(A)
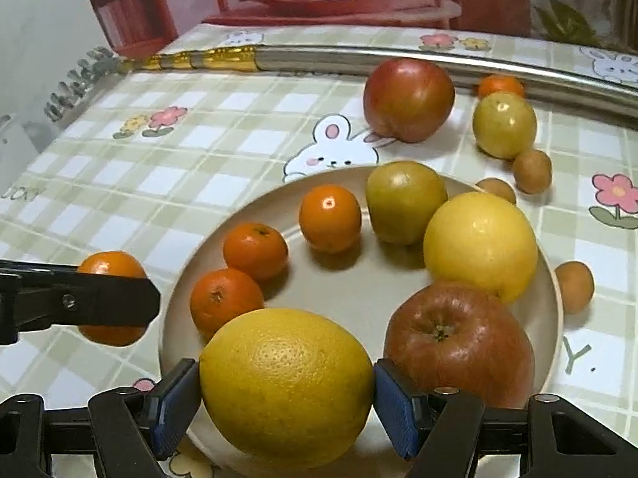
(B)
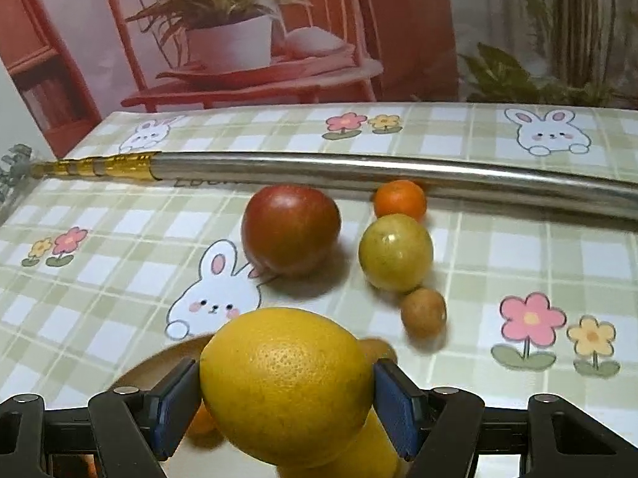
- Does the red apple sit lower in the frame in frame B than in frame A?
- Yes.
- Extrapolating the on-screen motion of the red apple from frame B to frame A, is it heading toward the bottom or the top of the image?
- The top.
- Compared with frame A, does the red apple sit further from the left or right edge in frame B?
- Right.
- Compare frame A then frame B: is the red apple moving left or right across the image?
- Left.
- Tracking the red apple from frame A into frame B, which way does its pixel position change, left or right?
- Left.
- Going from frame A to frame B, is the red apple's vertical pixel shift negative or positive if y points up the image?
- Negative.
